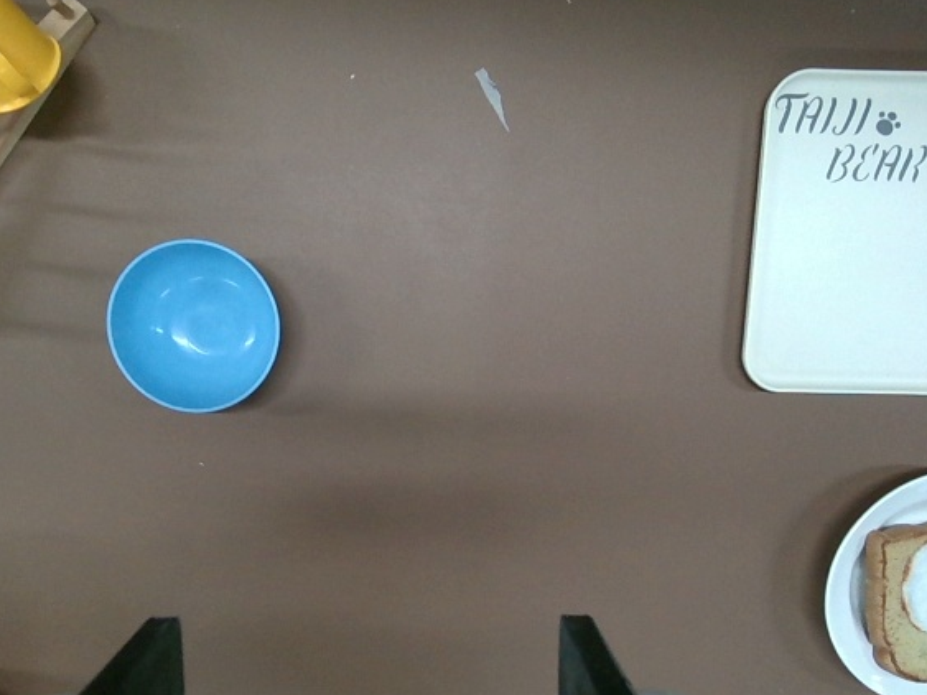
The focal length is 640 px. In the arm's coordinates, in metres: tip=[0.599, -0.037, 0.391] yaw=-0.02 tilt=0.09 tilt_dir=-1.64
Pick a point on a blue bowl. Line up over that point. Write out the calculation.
Blue bowl: pixel (195, 318)
Spot straight below the gripper: (403, 379)
Gap right in the picture ≈ -0.174 m
Gap up in the picture ≈ 0.057 m
Picture right, in the arm's axes = (cos(yaw), sin(yaw)) = (cos(-0.02), sin(-0.02)) = (1.000, -0.020)
Picture up, in the arm's axes = (-sin(yaw), cos(yaw)) = (0.020, 1.000)
Move = gap right × picture right + gap up × picture up = -0.174 × (1.000, -0.020) + 0.057 × (0.020, 1.000) = (-0.173, 0.060) m
New position = tip + move = (0.599, -0.037) + (-0.173, 0.060) = (0.426, 0.023) m
Distance to move = √((-0.173)² + 0.060²) = 0.183 m
Lined up before the move (within 0.02 m)? 0.183 ≥ 0.02, so no
